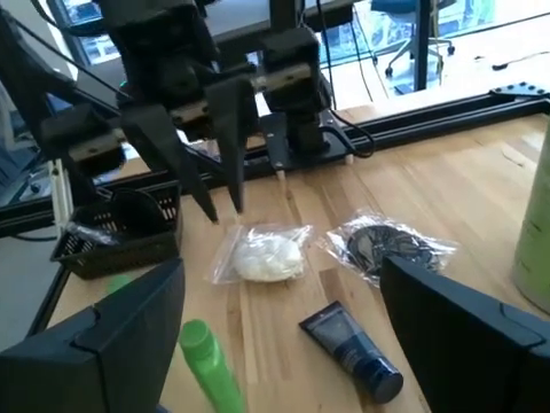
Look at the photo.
(1) In the frame, are the jaws right or left of the dark navy tube?
Solution: left
(2) To line up with the green bottle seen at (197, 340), should the gripper sidestep left or right?
Solution: left
(3) Considering only down and up in the image, which one brings the gripper closer to the green bottle?
Solution: down
